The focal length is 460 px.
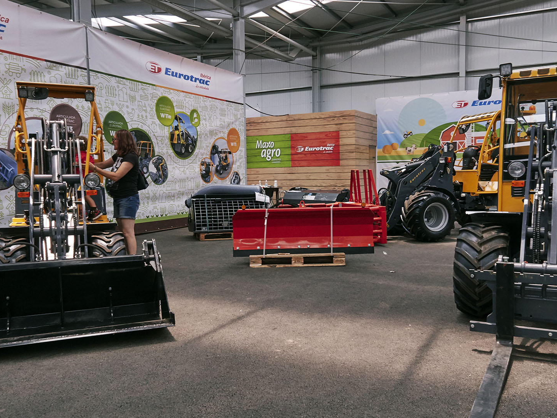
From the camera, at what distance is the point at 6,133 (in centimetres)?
830

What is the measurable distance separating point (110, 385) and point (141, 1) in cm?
1252

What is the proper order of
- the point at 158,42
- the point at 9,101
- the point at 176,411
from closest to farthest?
1. the point at 176,411
2. the point at 9,101
3. the point at 158,42

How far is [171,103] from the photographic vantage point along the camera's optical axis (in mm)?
11929

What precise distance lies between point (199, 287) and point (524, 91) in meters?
4.35

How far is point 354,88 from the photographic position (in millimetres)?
20106

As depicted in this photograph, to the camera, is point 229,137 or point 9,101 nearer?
point 9,101

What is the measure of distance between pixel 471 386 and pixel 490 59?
55.0ft

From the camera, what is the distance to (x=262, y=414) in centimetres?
264

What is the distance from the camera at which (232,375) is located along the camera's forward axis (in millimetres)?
3197

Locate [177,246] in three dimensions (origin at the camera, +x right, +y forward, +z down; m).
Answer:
(-2.02, 9.23, 0.75)

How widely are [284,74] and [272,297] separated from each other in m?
18.0

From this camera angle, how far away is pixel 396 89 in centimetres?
1896

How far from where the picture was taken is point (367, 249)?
6960mm

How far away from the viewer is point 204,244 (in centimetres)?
937

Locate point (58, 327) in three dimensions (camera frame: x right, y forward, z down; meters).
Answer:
(-1.82, 3.84, 0.98)

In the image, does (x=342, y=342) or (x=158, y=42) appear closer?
(x=342, y=342)

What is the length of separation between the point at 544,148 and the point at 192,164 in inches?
382

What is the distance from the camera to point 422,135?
16282 millimetres

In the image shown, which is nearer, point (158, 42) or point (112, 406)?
point (112, 406)

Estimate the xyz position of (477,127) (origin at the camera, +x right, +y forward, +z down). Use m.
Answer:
(6.62, 14.99, -2.70)

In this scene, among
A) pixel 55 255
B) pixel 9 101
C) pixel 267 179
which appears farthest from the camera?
pixel 267 179

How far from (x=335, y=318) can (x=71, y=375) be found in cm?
235
